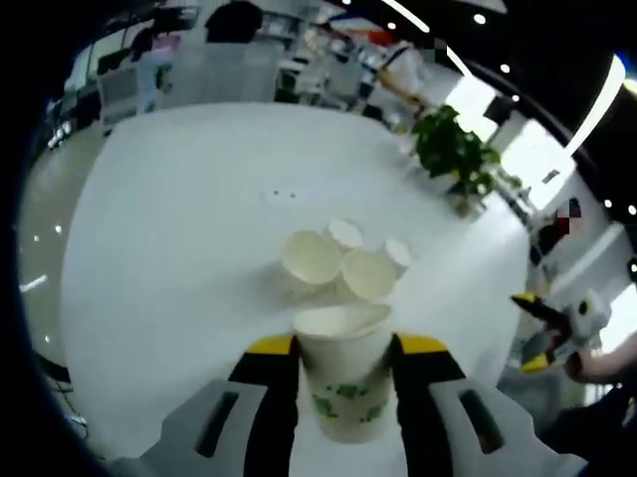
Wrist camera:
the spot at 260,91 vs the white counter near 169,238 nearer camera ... The white counter near 169,238
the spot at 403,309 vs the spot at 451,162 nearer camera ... The spot at 403,309
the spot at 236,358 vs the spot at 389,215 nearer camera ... The spot at 236,358
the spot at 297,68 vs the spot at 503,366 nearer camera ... The spot at 503,366
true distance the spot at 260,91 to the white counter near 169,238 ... 76.4 cm
